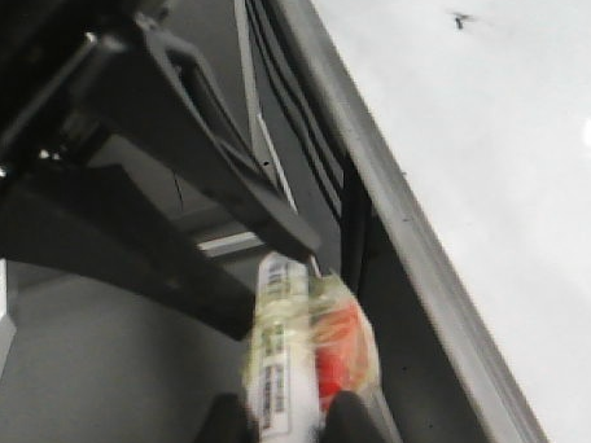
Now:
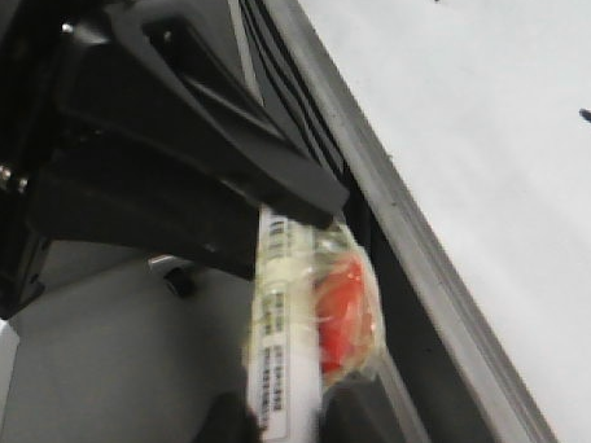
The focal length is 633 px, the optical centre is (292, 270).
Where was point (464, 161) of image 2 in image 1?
[478, 183]
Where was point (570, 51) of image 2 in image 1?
[589, 85]
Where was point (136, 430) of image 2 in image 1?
[112, 435]
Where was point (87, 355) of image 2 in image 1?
[67, 356]
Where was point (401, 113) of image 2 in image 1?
[417, 133]
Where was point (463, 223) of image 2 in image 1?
[474, 243]
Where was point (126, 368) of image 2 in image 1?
[106, 372]
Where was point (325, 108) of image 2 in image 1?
[342, 123]
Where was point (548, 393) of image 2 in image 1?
[551, 411]
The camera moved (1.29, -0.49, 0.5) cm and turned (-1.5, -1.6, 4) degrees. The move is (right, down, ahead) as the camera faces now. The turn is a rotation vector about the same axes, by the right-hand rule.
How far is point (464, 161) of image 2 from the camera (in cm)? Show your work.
Same point in image 1: (478, 183)
Lens distortion: small
Corrected for the turn = (478, 183) rotated by (1.5, 1.6, -4) degrees = (491, 152)
Parallax in x = 491 − 464 = 27 px
Pixels from centre = 491 − 292 = 199 px
Depth = (focal length × move right − pixels from centre × move ahead) ÷ parallax = (633 × 1.29 − 199 × 0.5) ÷ 27 = (816.57 − 99.5) ÷ 27 = 717.07 ÷ 27 = 26.6 cm
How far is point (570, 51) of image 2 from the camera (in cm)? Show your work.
Same point in image 1: (589, 85)
Lens distortion: small
Corrected for the turn = (589, 85) rotated by (1.5, 1.6, -4) degrees = (599, 43)
Parallax in x = 599 − 570 = 29 px
Pixels from centre = 599 − 292 = 307 px
Depth = (focal length × move right − pixels from centre × move ahead) ÷ parallax = (633 × 1.29 − 307 × 0.5) ÷ 29 = (816.57 − 153.5) ÷ 29 = 663.07 ÷ 29 = 22.9 cm
